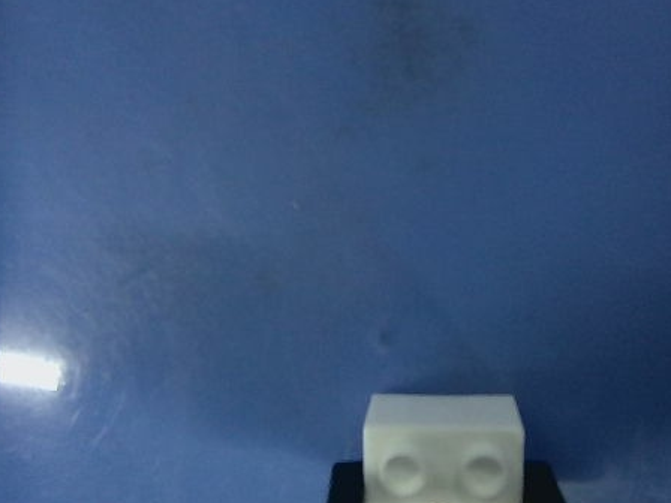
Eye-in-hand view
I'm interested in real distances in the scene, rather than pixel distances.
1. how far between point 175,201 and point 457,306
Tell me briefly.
Straight-line distance, point 175,201 to point 457,306: 7.0 cm.
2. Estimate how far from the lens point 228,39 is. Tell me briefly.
From the lens, point 228,39 is about 15.9 cm away.
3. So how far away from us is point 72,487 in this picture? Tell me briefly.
The depth of point 72,487 is 18.2 cm.
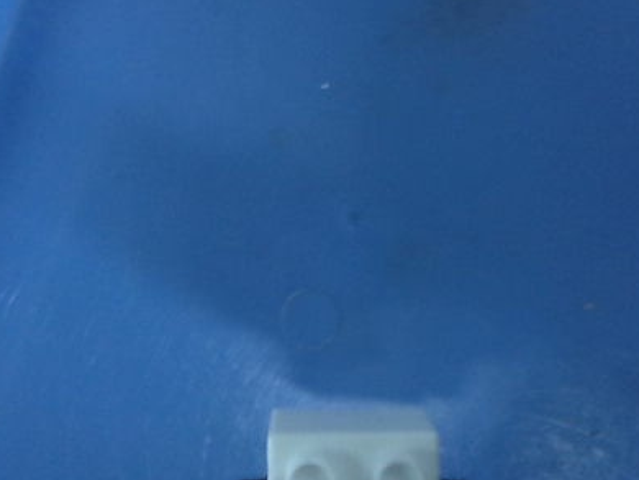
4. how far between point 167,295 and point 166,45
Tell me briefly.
Straight-line distance, point 167,295 to point 166,45: 7.0 cm.
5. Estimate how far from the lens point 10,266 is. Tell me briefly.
From the lens, point 10,266 is about 21.9 cm away.
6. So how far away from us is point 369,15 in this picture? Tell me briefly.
The depth of point 369,15 is 20.3 cm.
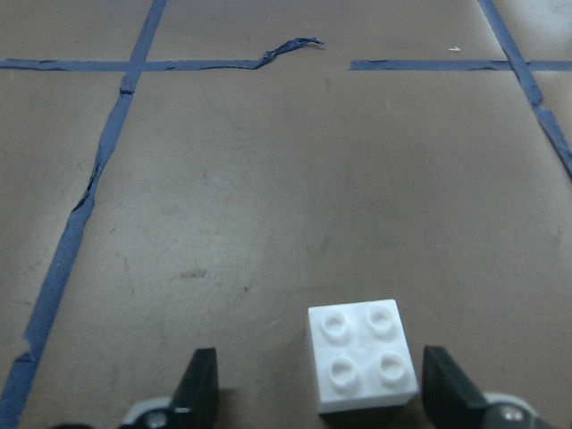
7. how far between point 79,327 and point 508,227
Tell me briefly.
Straight-line distance, point 79,327 to point 508,227: 18.9 cm.
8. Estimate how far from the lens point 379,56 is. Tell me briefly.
From the lens, point 379,56 is about 26.4 cm away.
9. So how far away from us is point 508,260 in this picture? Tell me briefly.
The depth of point 508,260 is 17.9 cm.
